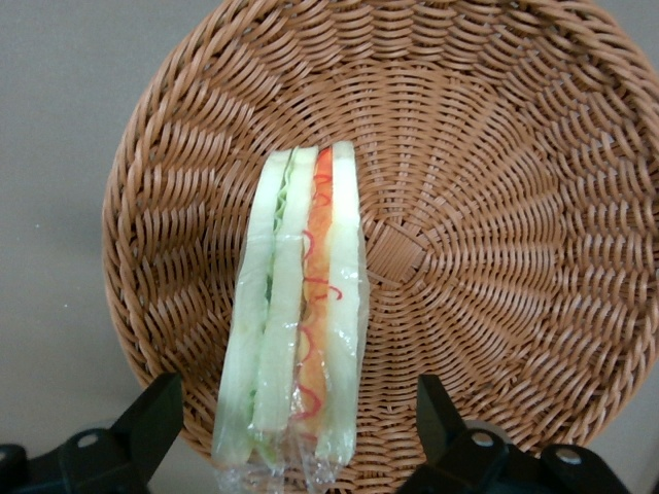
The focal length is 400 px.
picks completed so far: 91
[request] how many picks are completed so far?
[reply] 91 picks
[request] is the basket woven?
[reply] yes, it's woven
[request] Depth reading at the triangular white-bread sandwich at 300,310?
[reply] That's 154 millimetres.
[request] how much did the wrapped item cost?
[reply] can't tell from the photo
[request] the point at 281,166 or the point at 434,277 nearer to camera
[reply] The point at 281,166, I think.
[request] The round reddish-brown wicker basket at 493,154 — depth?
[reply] I'd say 229 millimetres.
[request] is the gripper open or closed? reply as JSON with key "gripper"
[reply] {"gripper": "open"}
